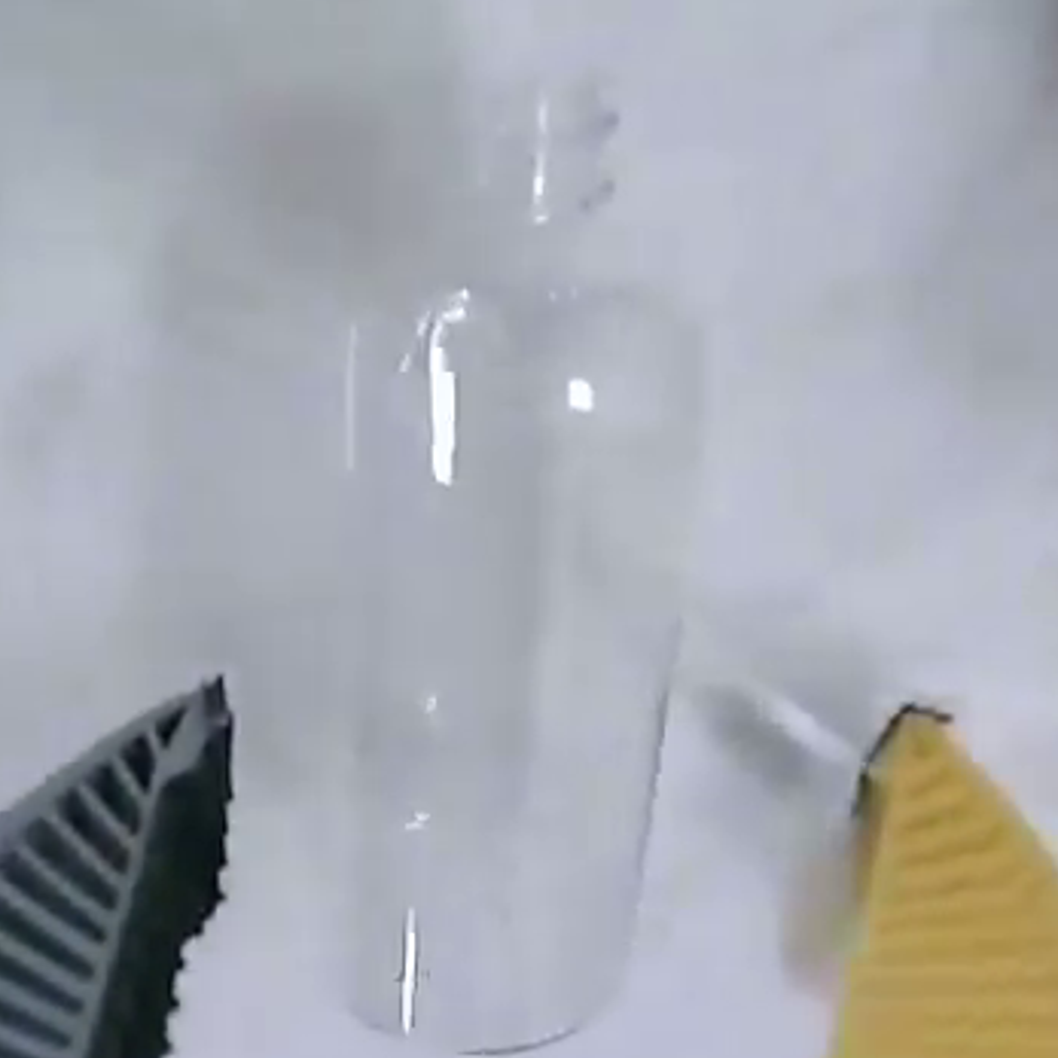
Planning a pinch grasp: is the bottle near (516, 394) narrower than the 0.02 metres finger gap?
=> No
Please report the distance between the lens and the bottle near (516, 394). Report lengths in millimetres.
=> 172 millimetres, roughly.
